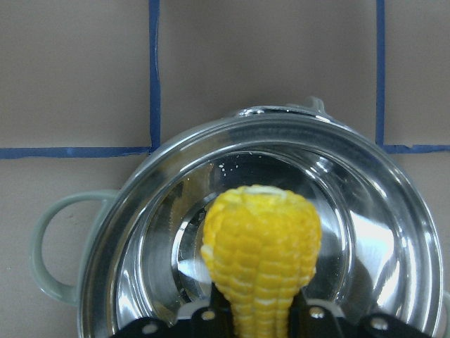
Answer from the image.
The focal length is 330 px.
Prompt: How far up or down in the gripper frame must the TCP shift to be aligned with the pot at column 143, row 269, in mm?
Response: 28 mm down

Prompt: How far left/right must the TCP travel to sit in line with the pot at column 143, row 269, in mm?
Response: 77 mm left

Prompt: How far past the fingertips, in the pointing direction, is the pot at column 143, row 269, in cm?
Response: 8.7 cm

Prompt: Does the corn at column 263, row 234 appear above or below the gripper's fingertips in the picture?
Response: Above

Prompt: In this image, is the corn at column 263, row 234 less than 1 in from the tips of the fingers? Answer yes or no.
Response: No

